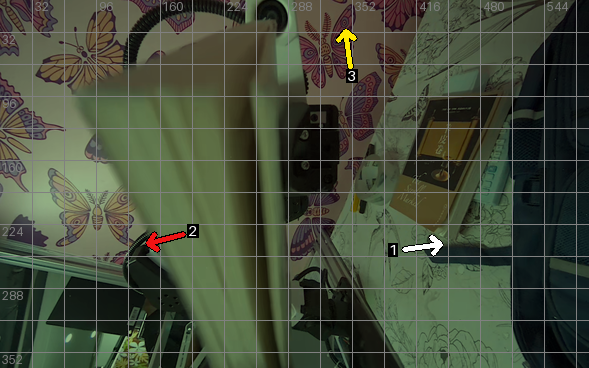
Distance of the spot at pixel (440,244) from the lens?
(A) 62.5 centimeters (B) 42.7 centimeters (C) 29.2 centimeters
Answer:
B
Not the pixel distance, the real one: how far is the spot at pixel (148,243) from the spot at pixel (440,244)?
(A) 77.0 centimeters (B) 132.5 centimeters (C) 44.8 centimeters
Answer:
C
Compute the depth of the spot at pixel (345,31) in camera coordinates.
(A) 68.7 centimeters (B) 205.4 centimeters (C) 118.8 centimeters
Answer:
A
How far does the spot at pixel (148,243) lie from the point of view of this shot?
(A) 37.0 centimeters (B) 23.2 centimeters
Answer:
A
